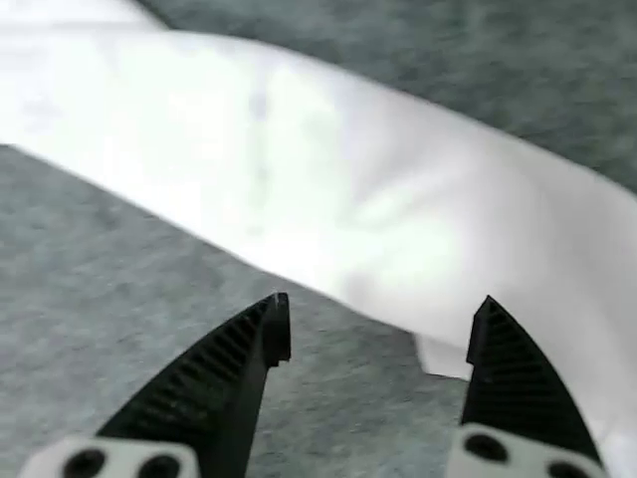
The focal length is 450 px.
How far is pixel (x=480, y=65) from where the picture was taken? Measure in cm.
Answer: 17.0 cm
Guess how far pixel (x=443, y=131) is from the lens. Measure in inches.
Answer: 7.0 in
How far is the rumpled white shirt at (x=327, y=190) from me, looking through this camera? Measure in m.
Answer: 0.190 m
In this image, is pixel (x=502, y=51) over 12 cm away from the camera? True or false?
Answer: true
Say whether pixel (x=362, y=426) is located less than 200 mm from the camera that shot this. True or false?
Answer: false
